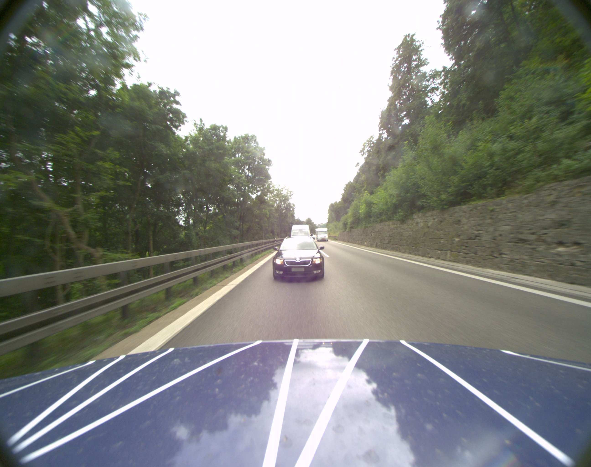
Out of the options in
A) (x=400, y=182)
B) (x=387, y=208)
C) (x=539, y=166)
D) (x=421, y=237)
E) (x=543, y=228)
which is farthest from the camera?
(x=387, y=208)

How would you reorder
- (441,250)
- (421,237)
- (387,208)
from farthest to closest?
(387,208) > (421,237) > (441,250)

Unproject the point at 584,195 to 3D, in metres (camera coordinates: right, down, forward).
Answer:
(7.39, -1.03, 5.32)

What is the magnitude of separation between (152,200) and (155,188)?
80 cm

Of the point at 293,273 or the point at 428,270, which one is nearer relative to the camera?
the point at 293,273

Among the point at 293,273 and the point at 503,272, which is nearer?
the point at 293,273

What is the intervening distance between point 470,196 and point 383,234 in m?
8.36

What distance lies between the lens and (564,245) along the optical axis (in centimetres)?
546

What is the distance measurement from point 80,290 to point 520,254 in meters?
10.7

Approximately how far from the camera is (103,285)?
11.1 feet

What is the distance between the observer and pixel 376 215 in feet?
67.0

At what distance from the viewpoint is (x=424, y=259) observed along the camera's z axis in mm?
11273

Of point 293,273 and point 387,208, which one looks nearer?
point 293,273

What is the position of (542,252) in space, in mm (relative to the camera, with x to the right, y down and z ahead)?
(7029, 472, 5932)

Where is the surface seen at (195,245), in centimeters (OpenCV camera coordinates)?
(-723, 66, 1480)

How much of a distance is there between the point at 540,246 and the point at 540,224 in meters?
0.66

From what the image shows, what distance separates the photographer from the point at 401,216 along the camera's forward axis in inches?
562

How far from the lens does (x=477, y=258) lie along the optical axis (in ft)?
26.2

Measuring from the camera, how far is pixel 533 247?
6191 millimetres

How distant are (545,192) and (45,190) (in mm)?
15362

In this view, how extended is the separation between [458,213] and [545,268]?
4266 millimetres

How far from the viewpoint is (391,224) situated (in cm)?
1651

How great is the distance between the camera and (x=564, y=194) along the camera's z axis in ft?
18.7
